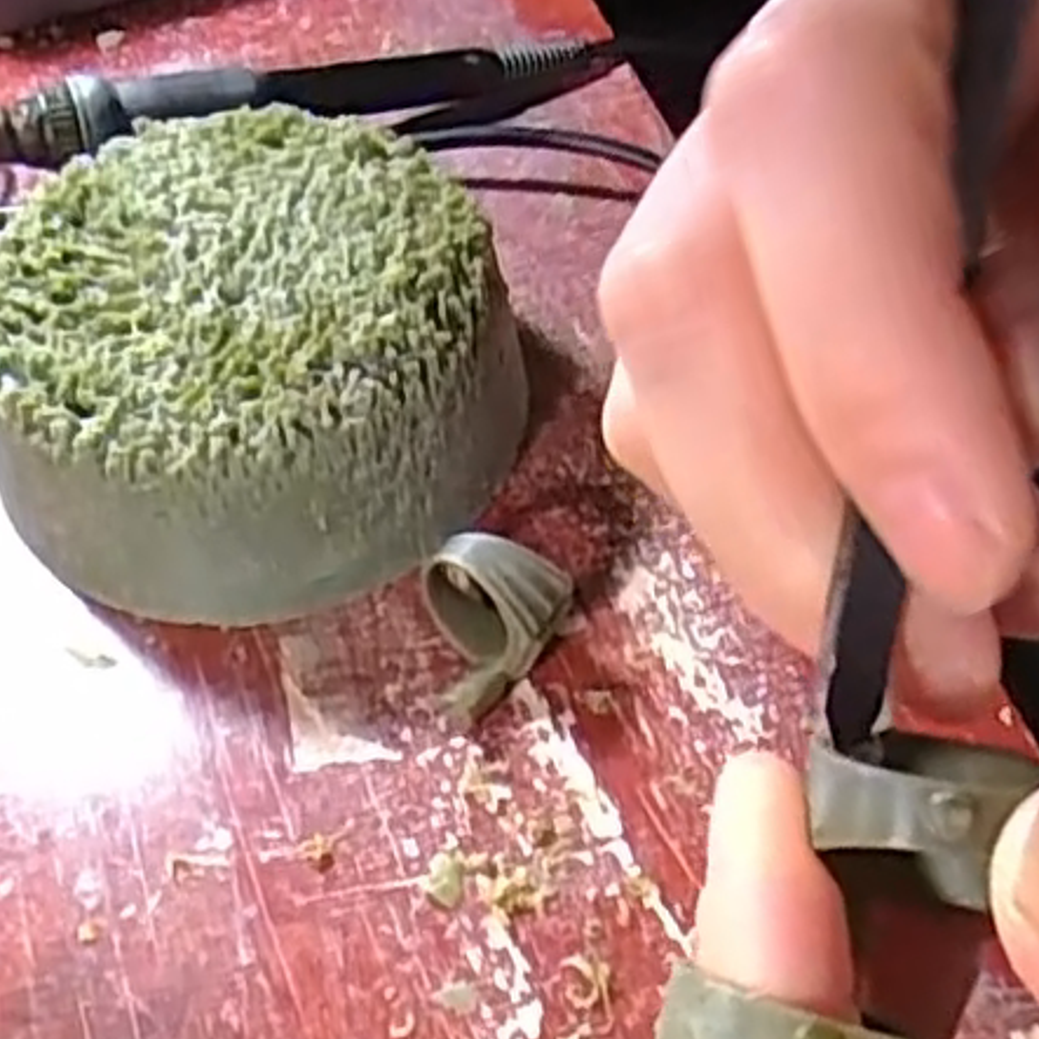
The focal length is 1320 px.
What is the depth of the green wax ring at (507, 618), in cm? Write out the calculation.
Endpoints: (469, 532), (469, 728)
Physical size ≈ 3.5 cm
Size in the image = 728 - 532 = 196 px
Distance from the camera = focal length · physical size / size in the image = 1320 · 3.5 / 196 = 23.6 cm
